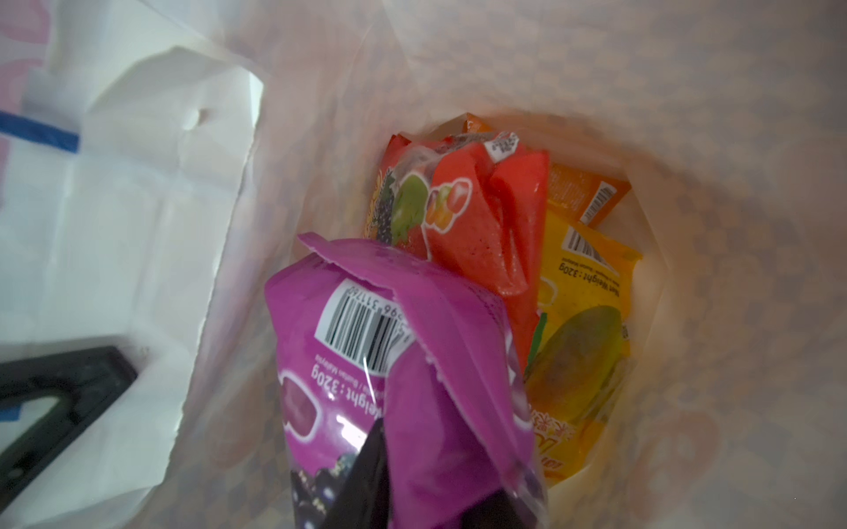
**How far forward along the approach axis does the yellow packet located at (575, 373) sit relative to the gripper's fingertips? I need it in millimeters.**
78 mm

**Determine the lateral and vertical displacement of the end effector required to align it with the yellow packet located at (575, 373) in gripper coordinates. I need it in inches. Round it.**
right by 4 in / down by 2 in

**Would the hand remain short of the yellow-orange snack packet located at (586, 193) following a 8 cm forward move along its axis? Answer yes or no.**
yes

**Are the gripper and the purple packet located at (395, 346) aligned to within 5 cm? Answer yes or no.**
yes

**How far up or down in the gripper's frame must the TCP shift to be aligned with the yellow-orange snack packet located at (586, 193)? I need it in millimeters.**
up by 34 mm

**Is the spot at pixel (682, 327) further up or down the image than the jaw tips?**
up

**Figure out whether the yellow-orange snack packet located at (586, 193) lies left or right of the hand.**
right

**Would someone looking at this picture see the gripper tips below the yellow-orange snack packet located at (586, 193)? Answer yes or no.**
yes

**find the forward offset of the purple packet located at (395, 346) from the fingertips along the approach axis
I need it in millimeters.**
6 mm

